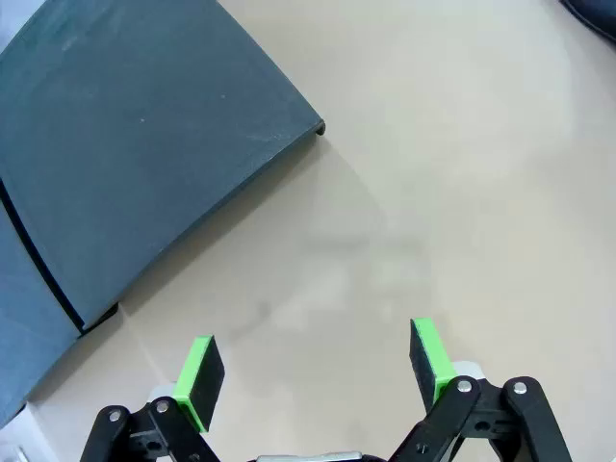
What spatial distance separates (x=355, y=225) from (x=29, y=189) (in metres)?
0.248

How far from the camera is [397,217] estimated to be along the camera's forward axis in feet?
0.790

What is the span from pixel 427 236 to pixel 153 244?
183 mm

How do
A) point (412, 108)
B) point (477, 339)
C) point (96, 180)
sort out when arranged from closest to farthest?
1. point (96, 180)
2. point (477, 339)
3. point (412, 108)

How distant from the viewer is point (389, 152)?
24.6 cm

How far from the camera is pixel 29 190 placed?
0.652ft

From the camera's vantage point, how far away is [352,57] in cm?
25.7

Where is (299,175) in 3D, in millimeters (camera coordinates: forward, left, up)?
(255, 8, 45)

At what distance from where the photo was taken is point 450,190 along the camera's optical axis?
237 mm

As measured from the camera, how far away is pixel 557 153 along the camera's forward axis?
22.4 centimetres

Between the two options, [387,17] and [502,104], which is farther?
[387,17]

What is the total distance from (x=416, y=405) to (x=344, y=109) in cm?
22.8

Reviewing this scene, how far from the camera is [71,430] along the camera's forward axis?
0.884ft

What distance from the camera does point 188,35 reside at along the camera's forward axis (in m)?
0.188

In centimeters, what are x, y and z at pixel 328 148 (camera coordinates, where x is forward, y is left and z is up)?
(25.3, -1.4, 6.6)

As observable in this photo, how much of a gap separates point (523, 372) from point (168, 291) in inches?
11.18

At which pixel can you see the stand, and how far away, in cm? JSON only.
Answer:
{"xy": [145, 144], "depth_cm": 19.5}

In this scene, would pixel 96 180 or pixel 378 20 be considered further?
pixel 378 20
